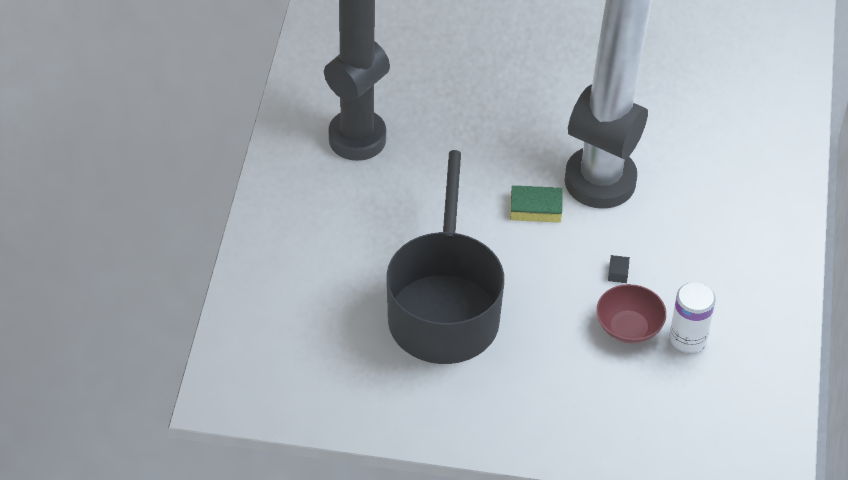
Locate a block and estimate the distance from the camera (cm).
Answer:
(618, 269), 367.2 cm

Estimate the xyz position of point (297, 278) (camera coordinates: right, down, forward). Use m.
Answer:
(-0.222, 0.068, 3.675)

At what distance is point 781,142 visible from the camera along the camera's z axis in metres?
3.90

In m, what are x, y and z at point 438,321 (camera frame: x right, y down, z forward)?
(0.025, 0.141, 3.616)

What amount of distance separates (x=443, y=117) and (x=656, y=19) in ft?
1.64

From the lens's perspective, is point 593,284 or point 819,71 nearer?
point 593,284

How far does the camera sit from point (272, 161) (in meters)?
3.85

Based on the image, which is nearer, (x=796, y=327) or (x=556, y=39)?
(x=796, y=327)

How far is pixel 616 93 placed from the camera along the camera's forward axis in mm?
3606

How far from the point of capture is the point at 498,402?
138.34 inches

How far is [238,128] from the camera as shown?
5.04 metres

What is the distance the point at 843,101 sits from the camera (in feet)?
16.86

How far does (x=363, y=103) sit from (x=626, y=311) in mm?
605

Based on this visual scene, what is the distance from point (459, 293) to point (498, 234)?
0.512 feet

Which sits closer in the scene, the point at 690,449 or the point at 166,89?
the point at 690,449

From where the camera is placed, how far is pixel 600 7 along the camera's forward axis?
4125 mm

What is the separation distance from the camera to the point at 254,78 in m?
5.15

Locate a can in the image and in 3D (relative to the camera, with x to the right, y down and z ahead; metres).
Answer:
(692, 317), at (0.449, 0.130, 3.504)

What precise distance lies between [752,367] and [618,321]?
242 millimetres
